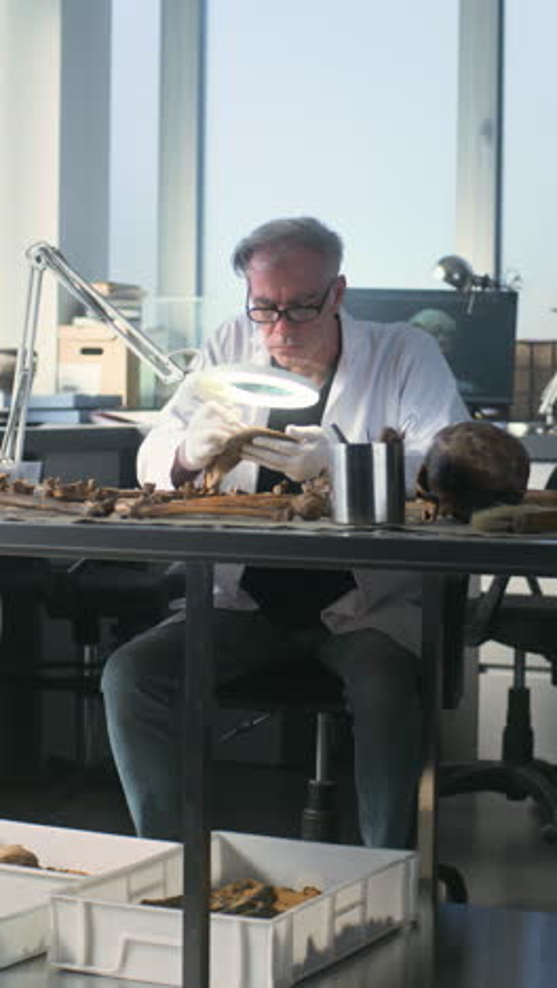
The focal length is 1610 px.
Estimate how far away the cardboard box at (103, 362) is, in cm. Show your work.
Endpoints: (62, 325), (137, 405)
True span ≈ 36.3 cm
Span in the image = √((137 − 62)² + (405 − 325)²) = 110 px
Depth = focal length × true span ÷ span in the image = 1610 × 36.3 ÷ 110 = 531.3 cm
